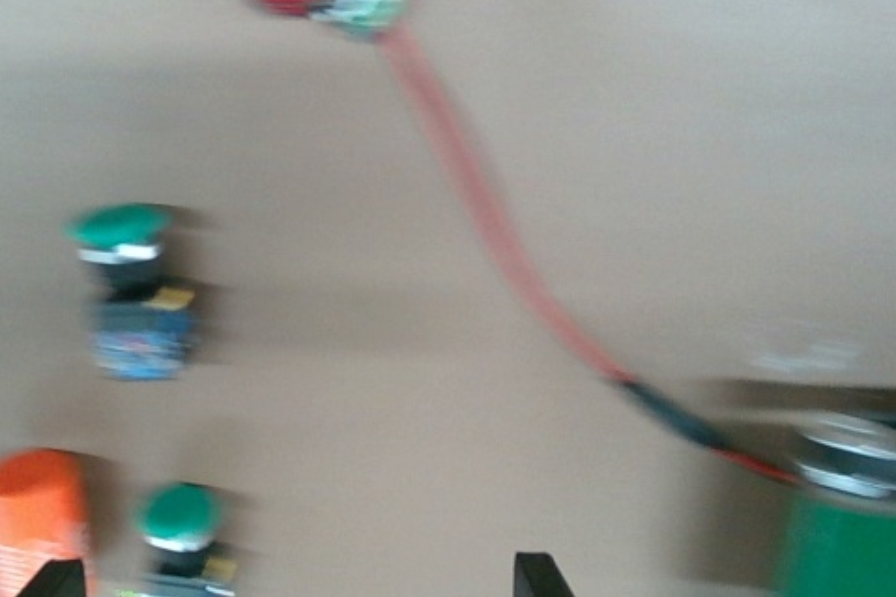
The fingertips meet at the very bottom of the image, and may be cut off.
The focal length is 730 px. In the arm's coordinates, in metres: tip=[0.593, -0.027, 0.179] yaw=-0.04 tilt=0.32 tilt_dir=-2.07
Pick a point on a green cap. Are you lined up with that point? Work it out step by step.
Green cap: pixel (133, 223)
Where the gripper would land: (385, 285)
Error right in the picture: about -0.108 m
Error up in the picture: about 0.034 m
Picture right, in the arm's axes = (cos(yaw), sin(yaw)) = (cos(-0.04), sin(-0.04)) = (0.999, -0.040)
Picture up, in the arm's axes = (-sin(yaw), cos(yaw)) = (0.040, 0.999)
Move = error right * picture right + error up * picture up = -0.108 * (0.999, -0.040) + 0.034 * (0.040, 0.999) = (-0.107, 0.038) m
New position = tip + move = (0.593, -0.027) + (-0.107, 0.038) = (0.486, 0.011) m
Distance to move = sqrt((-0.107)^2 + 0.038^2) = 0.114 m
Lined up (within 0.02 m)? 0.114 >= 0.02, so no
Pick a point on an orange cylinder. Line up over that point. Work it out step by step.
Orange cylinder: pixel (30, 506)
Where the gripper would land: (385, 285)
Error right in the picture: about -0.176 m
Error up in the picture: about -0.110 m
Picture right, in the arm's axes = (cos(yaw), sin(yaw)) = (cos(-0.04), sin(-0.04)) = (0.999, -0.040)
Picture up, in the arm's axes = (-sin(yaw), cos(yaw)) = (0.040, 0.999)
Move = error right * picture right + error up * picture up = -0.176 * (0.999, -0.040) + (-0.110) * (0.040, 0.999) = (-0.180, -0.103) m
New position = tip + move = (0.593, -0.027) + (-0.180, -0.103) = (0.413, -0.130) m
Distance to move = sqrt((-0.180)^2 + (-0.103)^2) = 0.207 m
Lined up to begin with (within 0.02 m)? 0.207 >= 0.02, so no
